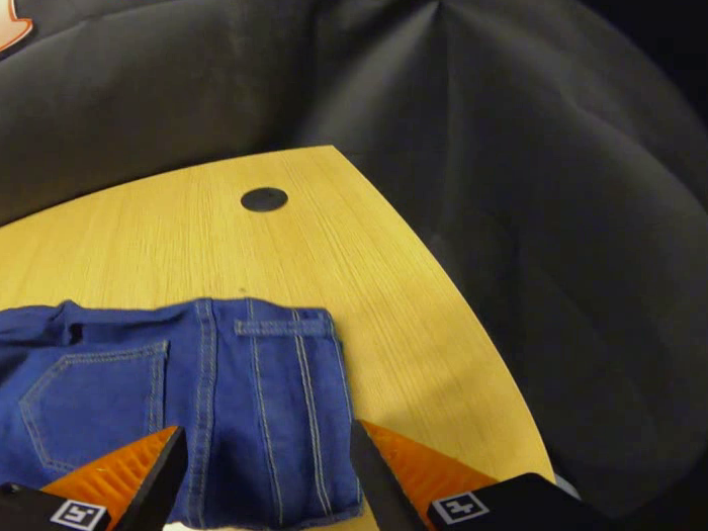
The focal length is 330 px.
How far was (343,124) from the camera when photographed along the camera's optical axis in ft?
1.646

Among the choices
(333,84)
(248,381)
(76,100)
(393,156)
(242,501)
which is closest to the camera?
(242,501)

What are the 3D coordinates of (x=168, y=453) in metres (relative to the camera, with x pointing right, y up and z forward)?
(-0.068, -0.084, 0.091)

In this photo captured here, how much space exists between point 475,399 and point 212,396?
0.612 ft

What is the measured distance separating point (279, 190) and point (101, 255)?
0.230 metres

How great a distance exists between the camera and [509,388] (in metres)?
0.222

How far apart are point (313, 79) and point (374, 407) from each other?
0.483m

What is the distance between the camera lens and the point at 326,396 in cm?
18.6

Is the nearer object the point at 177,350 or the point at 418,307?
the point at 177,350

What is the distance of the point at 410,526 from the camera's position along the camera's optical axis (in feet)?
0.201

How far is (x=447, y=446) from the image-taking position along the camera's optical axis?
0.183 m

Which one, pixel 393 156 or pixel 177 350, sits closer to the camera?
pixel 177 350

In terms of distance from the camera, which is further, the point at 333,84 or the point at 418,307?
the point at 333,84

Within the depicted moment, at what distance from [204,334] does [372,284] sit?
0.148 m

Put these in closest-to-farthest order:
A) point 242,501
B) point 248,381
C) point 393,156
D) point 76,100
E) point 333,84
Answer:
point 242,501 < point 248,381 < point 76,100 < point 333,84 < point 393,156

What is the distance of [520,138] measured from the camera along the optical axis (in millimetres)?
465

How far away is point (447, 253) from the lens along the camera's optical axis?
709 mm

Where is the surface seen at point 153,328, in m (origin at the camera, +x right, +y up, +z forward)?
(-0.144, -0.051, 0.198)

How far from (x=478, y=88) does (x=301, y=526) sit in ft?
2.261

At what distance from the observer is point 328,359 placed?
209 mm

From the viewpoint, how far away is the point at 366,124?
516 mm

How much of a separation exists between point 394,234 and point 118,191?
39.2 centimetres

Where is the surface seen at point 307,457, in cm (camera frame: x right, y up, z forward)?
(-1.9, -12.1, 15.0)
